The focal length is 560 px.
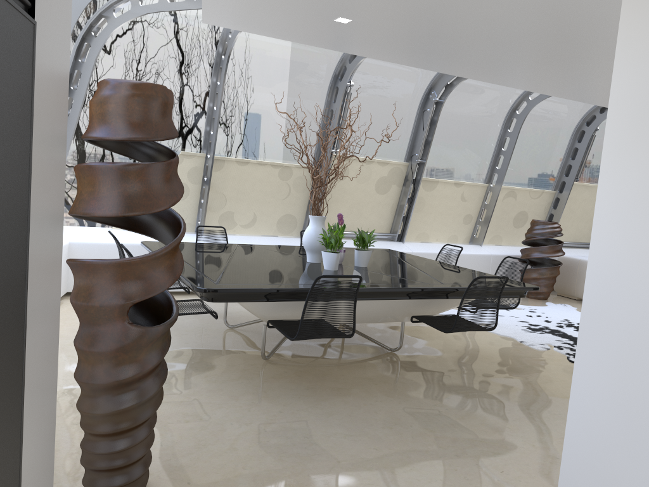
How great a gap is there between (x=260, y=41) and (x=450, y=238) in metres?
4.47

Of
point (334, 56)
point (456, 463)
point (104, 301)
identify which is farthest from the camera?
point (334, 56)

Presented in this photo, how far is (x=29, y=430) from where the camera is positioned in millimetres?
1611

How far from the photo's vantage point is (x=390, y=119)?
7.91 metres

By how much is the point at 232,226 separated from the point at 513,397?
444 cm

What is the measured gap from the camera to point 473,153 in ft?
28.7

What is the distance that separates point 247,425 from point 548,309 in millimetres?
5895

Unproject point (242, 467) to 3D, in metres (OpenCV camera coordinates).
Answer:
(-0.42, 1.15, 2.89)

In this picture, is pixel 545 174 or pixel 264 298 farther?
pixel 545 174

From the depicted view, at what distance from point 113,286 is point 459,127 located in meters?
7.06

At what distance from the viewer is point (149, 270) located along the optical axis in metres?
2.33

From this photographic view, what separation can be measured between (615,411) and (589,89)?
5631 mm

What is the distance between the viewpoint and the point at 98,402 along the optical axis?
238 centimetres

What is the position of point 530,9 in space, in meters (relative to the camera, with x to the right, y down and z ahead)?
(1.53, -1.74, 4.18)

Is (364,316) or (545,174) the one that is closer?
(364,316)

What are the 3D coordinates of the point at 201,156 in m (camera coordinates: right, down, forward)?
(-1.52, -1.08, 6.96)

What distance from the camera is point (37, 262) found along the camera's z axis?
1.58 meters

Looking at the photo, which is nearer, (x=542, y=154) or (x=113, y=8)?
(x=113, y=8)

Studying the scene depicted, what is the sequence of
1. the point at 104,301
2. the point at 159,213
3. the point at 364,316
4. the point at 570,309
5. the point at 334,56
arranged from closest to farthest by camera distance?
the point at 104,301
the point at 159,213
the point at 364,316
the point at 334,56
the point at 570,309

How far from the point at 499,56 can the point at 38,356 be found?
17.1 feet

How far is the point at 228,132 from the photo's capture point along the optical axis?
23.1 feet

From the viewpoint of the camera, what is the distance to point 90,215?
224 centimetres

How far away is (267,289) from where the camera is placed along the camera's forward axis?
374 centimetres
